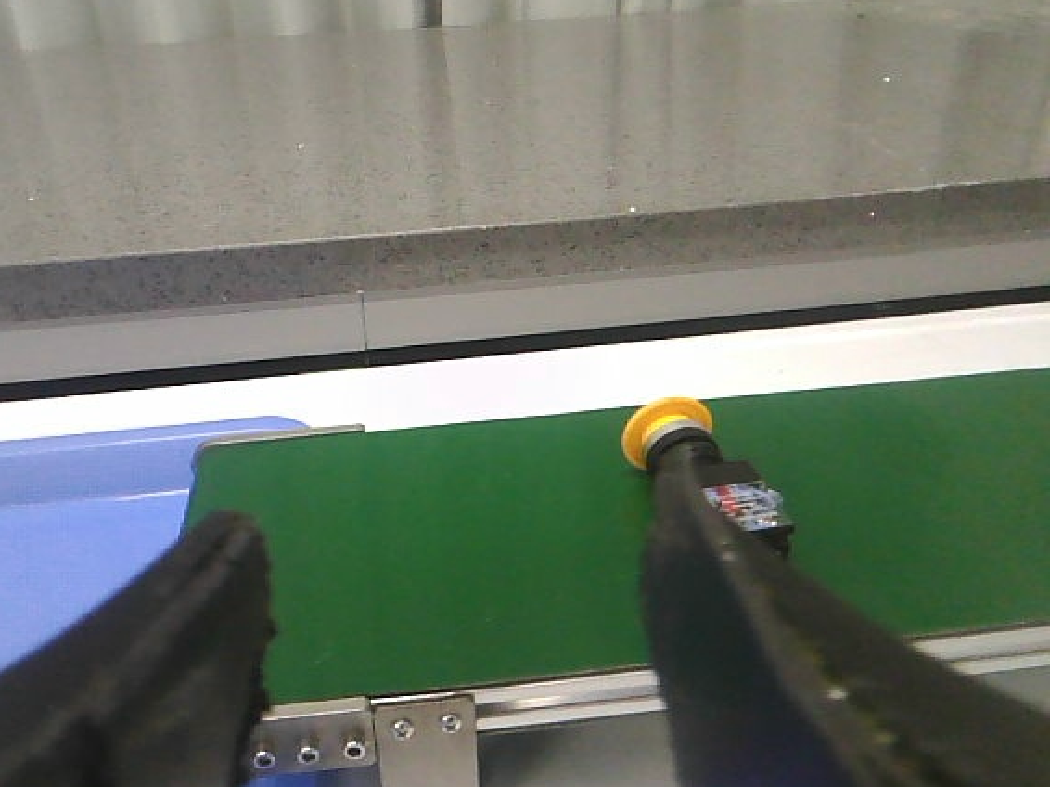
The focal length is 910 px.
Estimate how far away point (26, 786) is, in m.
0.065
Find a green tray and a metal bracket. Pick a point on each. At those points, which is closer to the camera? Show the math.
Green tray: pixel (459, 555), depth ≈ 35.5 cm
Metal bracket: pixel (425, 735), depth ≈ 30.5 cm
Comparison: 30.5 < 35.5
Closer to the camera: metal bracket
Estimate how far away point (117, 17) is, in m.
1.059
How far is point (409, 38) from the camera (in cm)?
104.1
